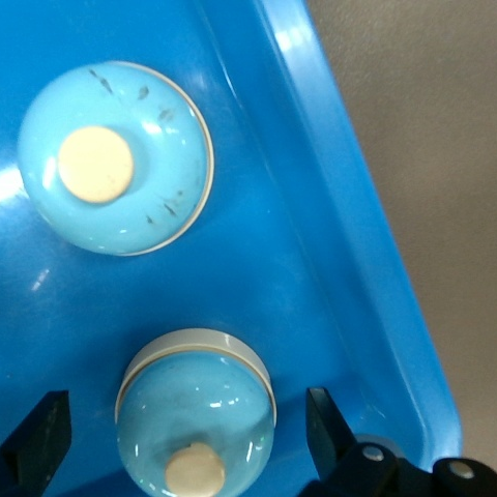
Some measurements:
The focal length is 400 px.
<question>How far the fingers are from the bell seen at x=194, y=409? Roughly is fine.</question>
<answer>0.03 metres.</answer>
